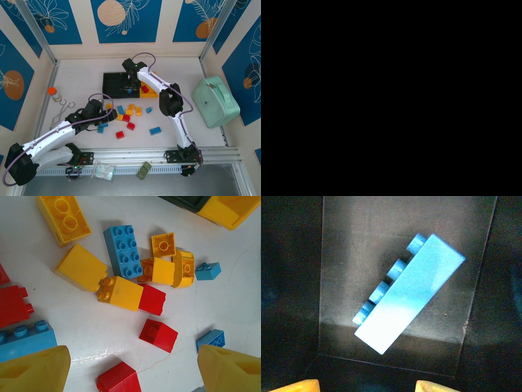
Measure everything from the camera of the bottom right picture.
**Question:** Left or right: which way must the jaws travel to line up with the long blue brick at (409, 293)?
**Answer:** Right

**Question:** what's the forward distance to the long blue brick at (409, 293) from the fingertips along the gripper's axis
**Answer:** Approx. 3.0 cm

